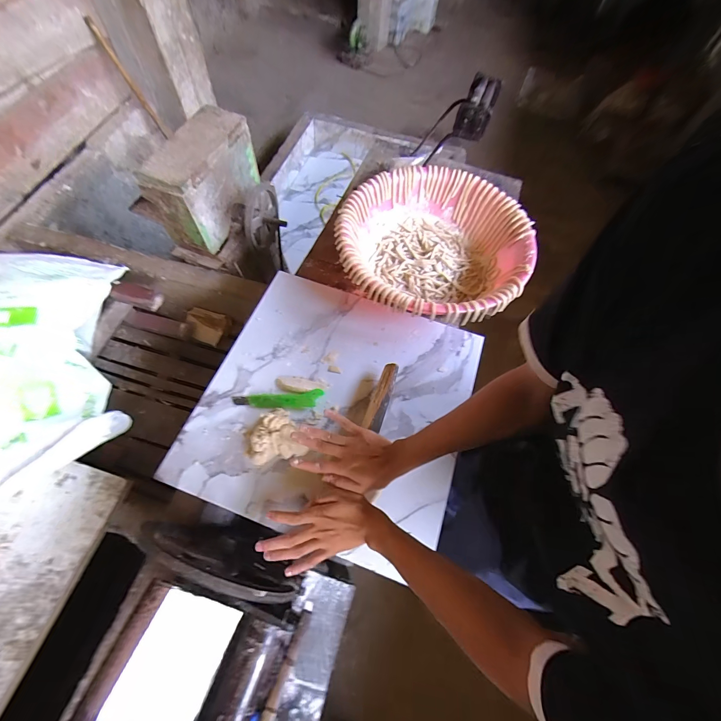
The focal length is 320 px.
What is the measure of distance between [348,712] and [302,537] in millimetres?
1049

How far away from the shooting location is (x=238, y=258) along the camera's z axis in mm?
1047

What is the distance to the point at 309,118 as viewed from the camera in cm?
208.5

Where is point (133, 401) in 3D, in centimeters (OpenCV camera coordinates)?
(-71.1, 12.8, 100.5)

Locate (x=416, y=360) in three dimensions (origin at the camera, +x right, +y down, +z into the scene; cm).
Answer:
(12.0, -0.1, 68.2)

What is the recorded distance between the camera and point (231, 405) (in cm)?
62.2

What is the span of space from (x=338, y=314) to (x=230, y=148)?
62.6 centimetres

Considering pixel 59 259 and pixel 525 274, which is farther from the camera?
pixel 59 259

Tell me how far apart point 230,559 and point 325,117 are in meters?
2.47

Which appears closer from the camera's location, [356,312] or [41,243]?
[356,312]

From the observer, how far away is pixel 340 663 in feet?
3.55

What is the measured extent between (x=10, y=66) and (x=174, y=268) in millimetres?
845

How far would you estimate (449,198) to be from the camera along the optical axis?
807 mm

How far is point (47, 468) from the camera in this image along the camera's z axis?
743 mm

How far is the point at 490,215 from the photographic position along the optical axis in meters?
0.76

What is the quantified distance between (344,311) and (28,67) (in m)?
1.45

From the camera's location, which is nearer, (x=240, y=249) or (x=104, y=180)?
(x=240, y=249)

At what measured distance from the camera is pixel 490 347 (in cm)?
152.8

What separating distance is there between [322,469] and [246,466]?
15.8 centimetres

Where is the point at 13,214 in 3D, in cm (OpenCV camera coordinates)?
(-123.2, -51.7, 114.2)

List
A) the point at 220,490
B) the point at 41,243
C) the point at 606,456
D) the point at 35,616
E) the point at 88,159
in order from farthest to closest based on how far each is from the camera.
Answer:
1. the point at 88,159
2. the point at 41,243
3. the point at 35,616
4. the point at 220,490
5. the point at 606,456

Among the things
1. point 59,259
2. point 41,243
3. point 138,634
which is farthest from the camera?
point 41,243

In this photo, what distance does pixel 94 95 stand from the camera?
1.32 m
